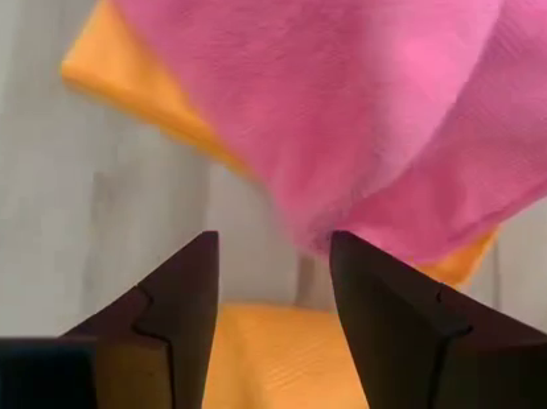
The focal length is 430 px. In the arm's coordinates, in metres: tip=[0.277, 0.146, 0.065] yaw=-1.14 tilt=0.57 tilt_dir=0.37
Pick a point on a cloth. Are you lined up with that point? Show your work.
Cloth: at (114, 67)
Going straight down, the gripper lands at: (258, 253)
Error right in the image ≈ -0.067 m
Error up in the image ≈ 0.082 m
Image right, in the arm's axes = (cos(yaw), sin(yaw)) = (cos(-1.14), sin(-1.14)) = (0.418, -0.909)
Image up, in the arm's axes = (-sin(yaw), cos(yaw)) = (0.909, 0.418)
Move = error right * image right + error up * image up = -0.067 * (0.418, -0.909) + 0.082 * (0.909, 0.418) = (0.047, 0.095) m
Goal = tip + move = (0.277, 0.146) + (0.047, 0.095) = (0.324, 0.241) m
Length of the move = sqrt(0.047^2 + 0.095^2) = 0.106 m
Lined up (within 0.02 m)? 0.106 >= 0.02, so no
